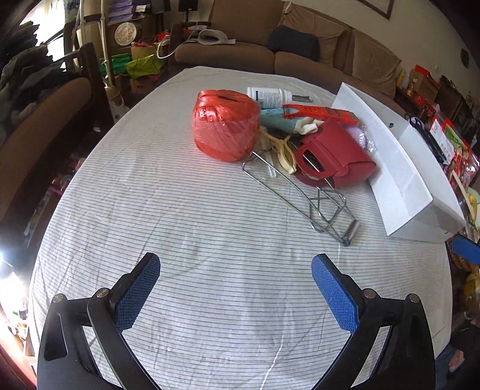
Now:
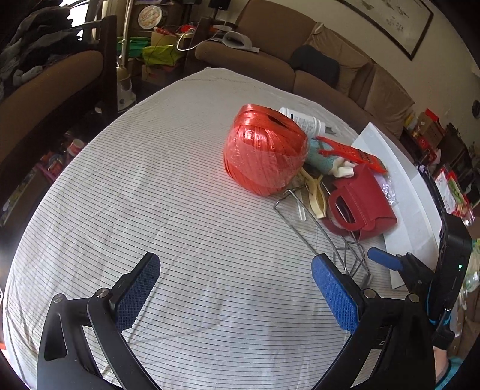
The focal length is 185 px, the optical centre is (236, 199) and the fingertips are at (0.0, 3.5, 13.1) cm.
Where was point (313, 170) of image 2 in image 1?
[281, 133]
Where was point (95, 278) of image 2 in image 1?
[101, 243]
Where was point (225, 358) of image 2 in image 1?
[203, 300]
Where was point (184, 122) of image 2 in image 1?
[163, 119]
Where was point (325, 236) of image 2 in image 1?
[297, 188]
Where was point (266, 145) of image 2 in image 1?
[216, 117]
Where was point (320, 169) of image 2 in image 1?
[284, 131]
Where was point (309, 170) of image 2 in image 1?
[277, 134]
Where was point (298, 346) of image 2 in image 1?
[276, 291]
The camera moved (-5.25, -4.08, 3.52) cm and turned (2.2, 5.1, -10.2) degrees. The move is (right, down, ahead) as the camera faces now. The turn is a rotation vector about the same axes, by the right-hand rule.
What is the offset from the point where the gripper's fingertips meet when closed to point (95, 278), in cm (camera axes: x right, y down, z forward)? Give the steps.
Same point in image 1: (101, 243)
Lens distortion: too large to triangulate
Depth by eye: about 11.5 cm
Right of the camera: about -12.2 cm
Down from the camera: about 6.8 cm
From the fingertips = (right, down, depth) - fingertips = (-12.2, 6.8, 11.5) - (0.0, 3.5, 13.1) = (-12.2, 3.3, -1.6) cm
Between the fingers? no
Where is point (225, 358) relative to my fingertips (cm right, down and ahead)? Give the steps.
Same point in image 1: (203, 300)
Lens distortion: too large to triangulate
Depth by eye: about 11.3 cm
Right of the camera: about -0.9 cm
Down from the camera: about 13.4 cm
From the fingertips = (right, down, depth) - fingertips = (-0.9, 13.4, 11.3) - (0.0, 3.5, 13.1) = (-0.9, 9.9, -1.8) cm
Between the fingers? no
